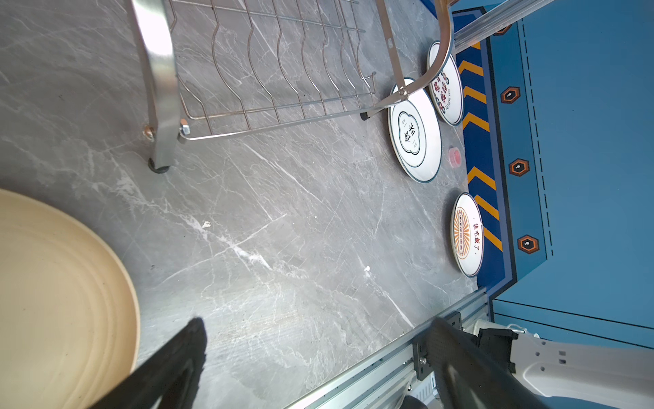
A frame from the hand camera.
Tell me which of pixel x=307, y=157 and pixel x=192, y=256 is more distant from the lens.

pixel x=307, y=157

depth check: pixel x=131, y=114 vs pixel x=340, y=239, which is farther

pixel x=340, y=239

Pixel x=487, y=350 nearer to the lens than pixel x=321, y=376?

no

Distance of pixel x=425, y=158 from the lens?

50.4 centimetres

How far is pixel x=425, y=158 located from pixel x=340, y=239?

29.9 centimetres

